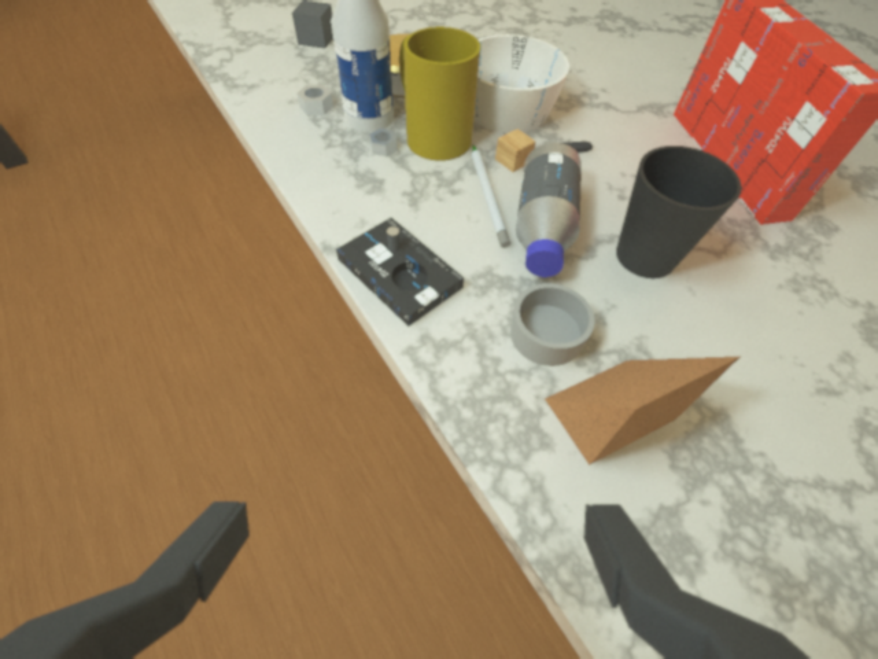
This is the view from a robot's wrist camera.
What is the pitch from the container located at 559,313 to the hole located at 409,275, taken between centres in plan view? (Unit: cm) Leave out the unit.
11.7
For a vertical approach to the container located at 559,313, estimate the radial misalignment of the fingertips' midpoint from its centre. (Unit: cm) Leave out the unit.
20.7
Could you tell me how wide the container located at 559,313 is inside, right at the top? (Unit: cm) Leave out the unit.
5.1
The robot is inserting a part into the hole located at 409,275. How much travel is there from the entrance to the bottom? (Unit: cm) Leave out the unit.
1.0
